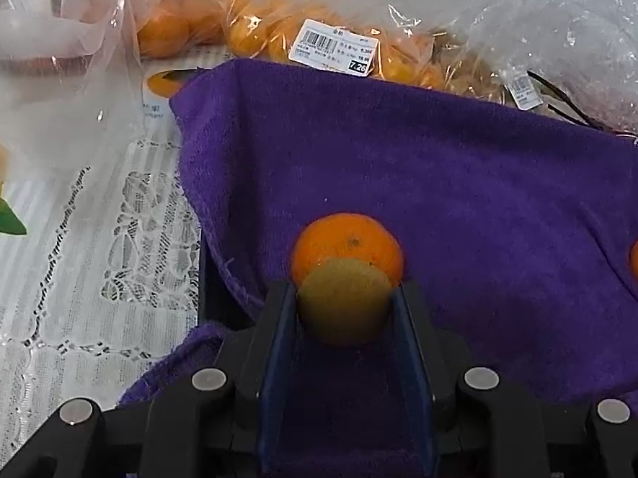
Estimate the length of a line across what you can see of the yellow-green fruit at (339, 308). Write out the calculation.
Physical span ≈ 2.5 cm
Edges: (327, 343), (358, 259)
Span in pixels = √((358 − 327)² + (343 − 259)²) = 90 px
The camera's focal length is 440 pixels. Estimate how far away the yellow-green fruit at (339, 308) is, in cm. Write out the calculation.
Depth = focal length × physical span ÷ span in pixels = 440 × 2.5 ÷ 90 = 12.2 cm
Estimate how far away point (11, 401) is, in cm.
10.4
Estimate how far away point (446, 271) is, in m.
0.200
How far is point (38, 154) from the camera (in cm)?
18.6
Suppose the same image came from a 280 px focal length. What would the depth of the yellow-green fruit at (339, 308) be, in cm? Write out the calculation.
Depth = focal length × physical span ÷ span in pixels = 280 × 2.5 ÷ 90 = 7.8 cm
